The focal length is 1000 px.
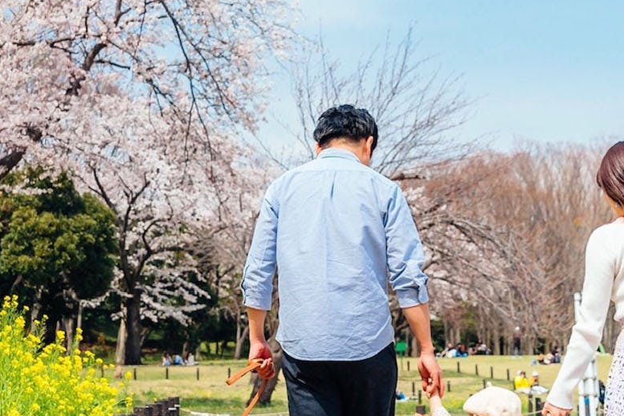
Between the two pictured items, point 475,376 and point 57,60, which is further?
point 475,376

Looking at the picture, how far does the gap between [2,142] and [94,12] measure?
2.42 m

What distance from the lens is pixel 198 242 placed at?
35.2 m

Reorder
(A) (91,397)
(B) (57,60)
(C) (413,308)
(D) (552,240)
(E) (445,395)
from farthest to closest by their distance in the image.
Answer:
1. (D) (552,240)
2. (E) (445,395)
3. (B) (57,60)
4. (A) (91,397)
5. (C) (413,308)

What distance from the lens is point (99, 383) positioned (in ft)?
23.5

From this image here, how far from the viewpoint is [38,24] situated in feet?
45.9

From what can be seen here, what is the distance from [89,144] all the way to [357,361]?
1365 cm

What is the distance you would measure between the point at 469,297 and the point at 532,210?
1100cm

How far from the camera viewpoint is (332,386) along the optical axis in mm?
4137

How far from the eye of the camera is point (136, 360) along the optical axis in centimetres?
3444

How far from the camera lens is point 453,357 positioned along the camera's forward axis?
50.4m

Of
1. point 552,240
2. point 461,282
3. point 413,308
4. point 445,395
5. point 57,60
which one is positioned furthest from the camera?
point 552,240

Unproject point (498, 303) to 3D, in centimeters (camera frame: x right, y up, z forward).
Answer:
(421, -217, 2321)

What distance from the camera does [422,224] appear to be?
2117cm

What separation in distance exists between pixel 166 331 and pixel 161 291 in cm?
408

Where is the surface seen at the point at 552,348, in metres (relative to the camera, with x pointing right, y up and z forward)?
(11.08, -6.54, 47.36)

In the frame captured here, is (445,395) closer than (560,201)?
Yes

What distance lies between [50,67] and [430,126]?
315 inches

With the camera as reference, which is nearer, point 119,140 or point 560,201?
point 119,140

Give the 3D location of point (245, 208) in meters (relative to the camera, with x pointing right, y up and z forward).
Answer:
(-1.72, -0.01, 25.83)

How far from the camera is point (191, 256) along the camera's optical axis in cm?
3891

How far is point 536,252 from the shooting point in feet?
109

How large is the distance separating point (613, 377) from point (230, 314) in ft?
137
